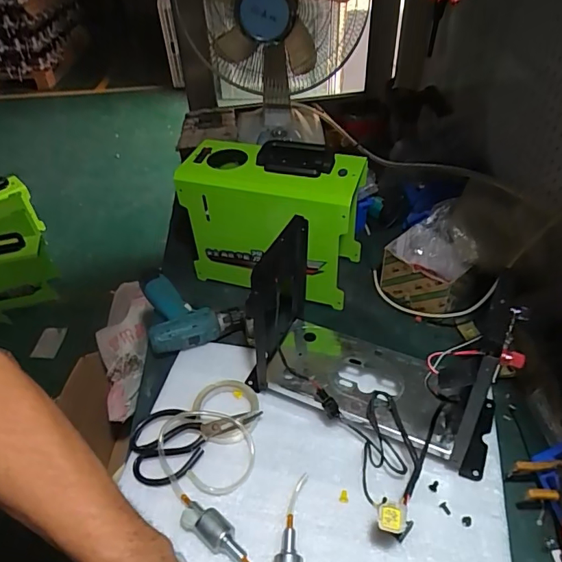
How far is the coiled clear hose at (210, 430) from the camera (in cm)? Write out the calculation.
Endpoints: (221, 380), (220, 495)
Actual span ≈ 16.4 cm
Apparent span = √((221 − 220)² + (495 − 380)²) = 115 px
Focal length ≈ 460 px
Distance from the camera = focal length × actual span ÷ apparent span = 460 × 16.4 ÷ 115 = 65.6 cm
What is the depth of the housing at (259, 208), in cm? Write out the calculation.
Endpoints: (173, 180), (365, 180)
Actual span ≈ 34.9 cm
Apparent span = 365 − 173 = 192 px
Distance from the camera = focal length × actual span ÷ apparent span = 460 × 34.9 ÷ 192 = 83.6 cm
